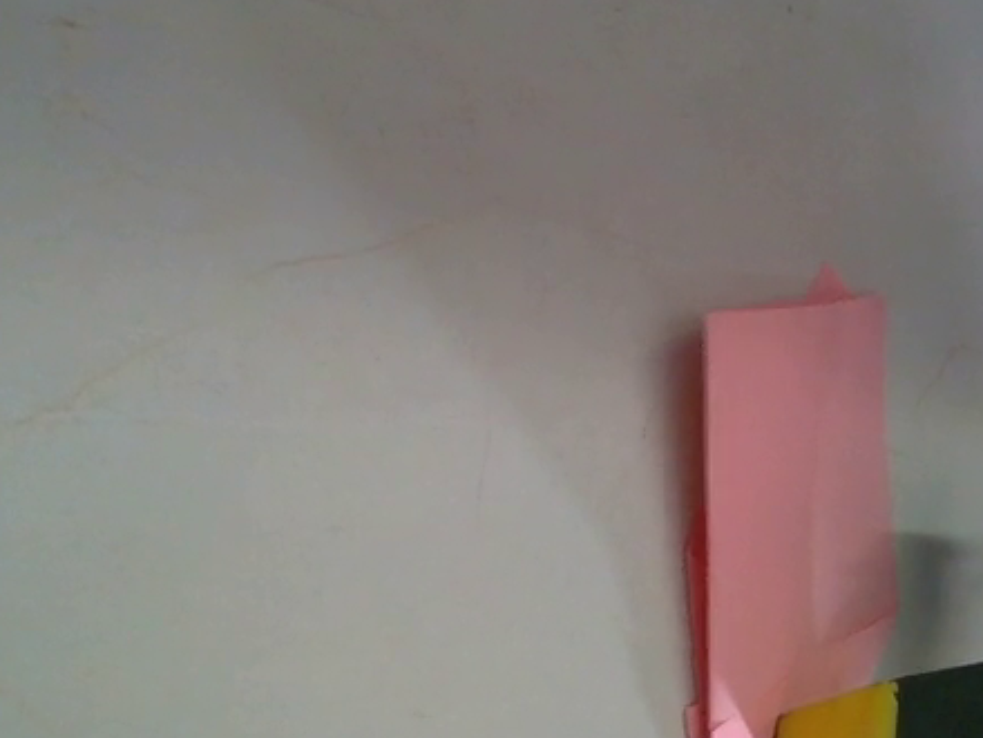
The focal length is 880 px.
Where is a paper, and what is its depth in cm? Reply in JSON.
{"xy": [791, 537], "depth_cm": 24.5}
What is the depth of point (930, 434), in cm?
29.0
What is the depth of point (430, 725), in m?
0.175
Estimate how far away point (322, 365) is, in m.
0.158
